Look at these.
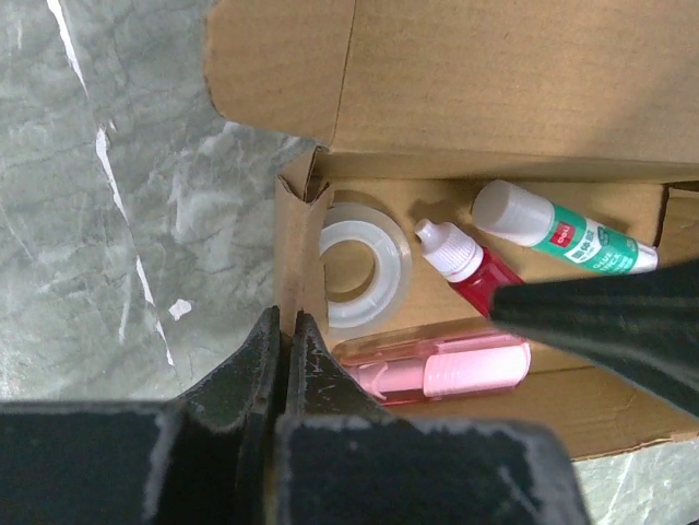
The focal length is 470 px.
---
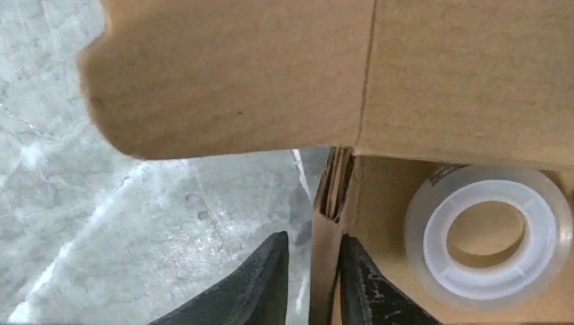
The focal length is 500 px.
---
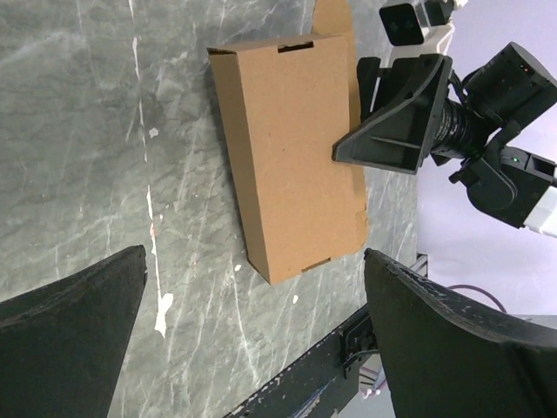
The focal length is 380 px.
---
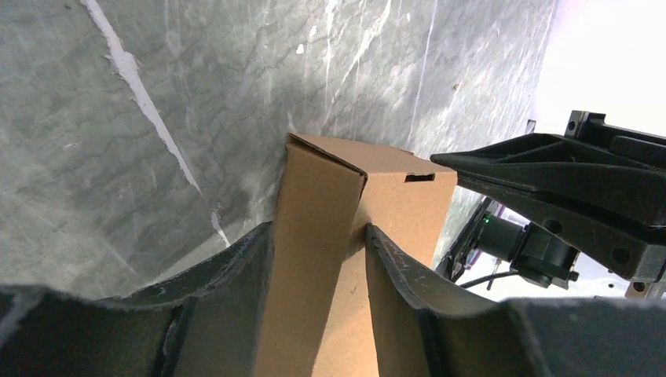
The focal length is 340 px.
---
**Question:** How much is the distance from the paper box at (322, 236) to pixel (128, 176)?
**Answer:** 77 mm

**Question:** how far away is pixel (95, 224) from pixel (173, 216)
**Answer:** 26 mm

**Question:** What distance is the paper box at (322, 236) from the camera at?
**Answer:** 148 mm

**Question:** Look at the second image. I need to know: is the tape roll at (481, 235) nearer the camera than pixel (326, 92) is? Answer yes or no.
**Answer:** No

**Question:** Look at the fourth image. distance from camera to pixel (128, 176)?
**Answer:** 112 mm

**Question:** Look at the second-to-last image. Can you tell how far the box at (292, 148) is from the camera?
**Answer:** 290 mm

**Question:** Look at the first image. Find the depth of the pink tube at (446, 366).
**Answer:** 184 mm

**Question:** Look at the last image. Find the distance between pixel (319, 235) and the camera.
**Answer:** 149 mm

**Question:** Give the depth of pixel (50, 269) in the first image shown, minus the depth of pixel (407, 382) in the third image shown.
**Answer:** 37 mm

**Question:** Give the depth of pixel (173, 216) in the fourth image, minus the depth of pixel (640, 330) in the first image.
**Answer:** 25 mm

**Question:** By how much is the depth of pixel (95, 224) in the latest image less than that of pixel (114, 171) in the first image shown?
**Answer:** 32 mm

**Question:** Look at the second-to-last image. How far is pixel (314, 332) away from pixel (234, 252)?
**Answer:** 184 mm

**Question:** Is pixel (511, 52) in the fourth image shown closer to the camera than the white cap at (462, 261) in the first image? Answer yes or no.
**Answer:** No

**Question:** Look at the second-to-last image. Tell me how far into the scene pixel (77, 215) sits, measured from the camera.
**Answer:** 225 mm

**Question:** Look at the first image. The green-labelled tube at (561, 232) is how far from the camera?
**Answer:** 171 mm

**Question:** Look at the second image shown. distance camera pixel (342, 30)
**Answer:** 79 mm

